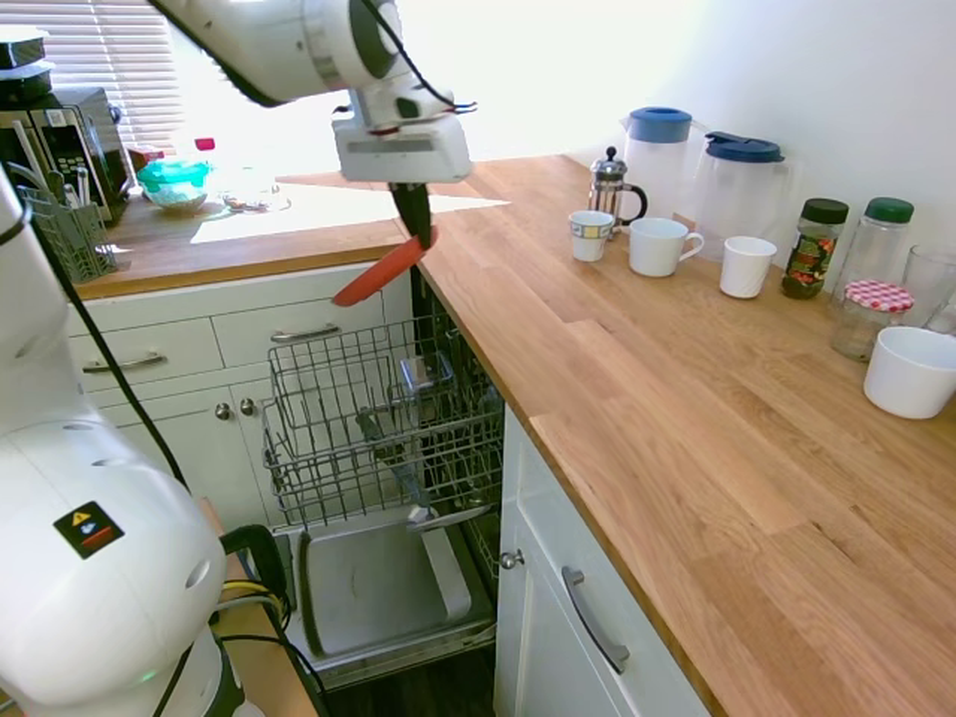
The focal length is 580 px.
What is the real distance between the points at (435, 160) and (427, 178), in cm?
2.8
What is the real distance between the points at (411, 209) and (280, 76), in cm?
23.3
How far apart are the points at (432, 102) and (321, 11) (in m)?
0.145
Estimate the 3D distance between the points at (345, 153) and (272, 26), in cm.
21.6
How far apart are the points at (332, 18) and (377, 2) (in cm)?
4.6
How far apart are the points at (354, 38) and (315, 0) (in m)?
0.051
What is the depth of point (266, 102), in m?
0.615
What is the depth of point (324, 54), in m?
0.553
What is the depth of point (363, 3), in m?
0.537
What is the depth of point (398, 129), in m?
0.691
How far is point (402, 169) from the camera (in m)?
0.725
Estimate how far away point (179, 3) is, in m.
0.460
